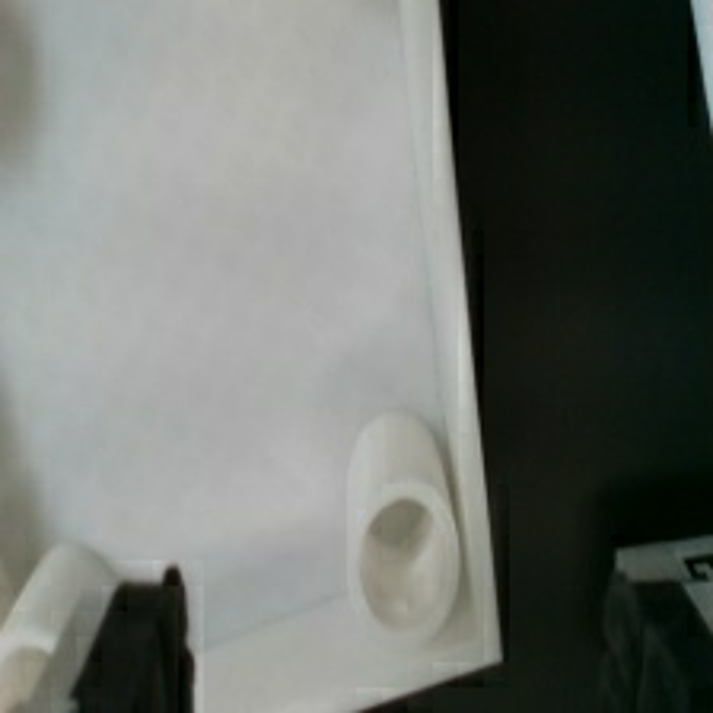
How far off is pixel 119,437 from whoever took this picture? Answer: 0.164 metres.
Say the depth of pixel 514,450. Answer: 0.173 metres.
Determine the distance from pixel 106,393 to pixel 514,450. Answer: 0.135 metres.
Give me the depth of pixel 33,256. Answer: 0.151 metres.
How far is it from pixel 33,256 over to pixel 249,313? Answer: 0.064 metres.
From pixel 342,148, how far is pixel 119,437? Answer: 0.090 metres.
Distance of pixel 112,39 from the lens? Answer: 0.140 metres.
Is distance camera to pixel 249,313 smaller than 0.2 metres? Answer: Yep.
